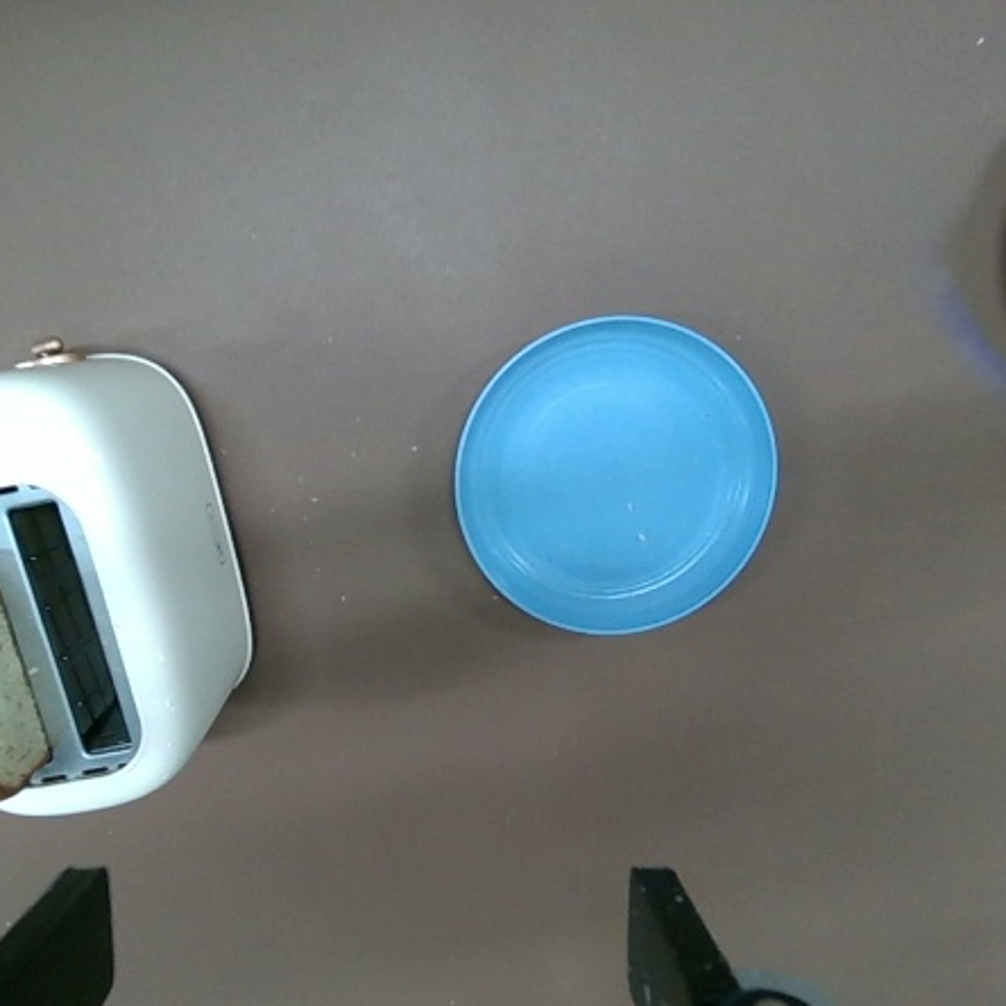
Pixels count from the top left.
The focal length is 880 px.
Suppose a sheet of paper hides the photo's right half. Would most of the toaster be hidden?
no
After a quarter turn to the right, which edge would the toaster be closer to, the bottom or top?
top
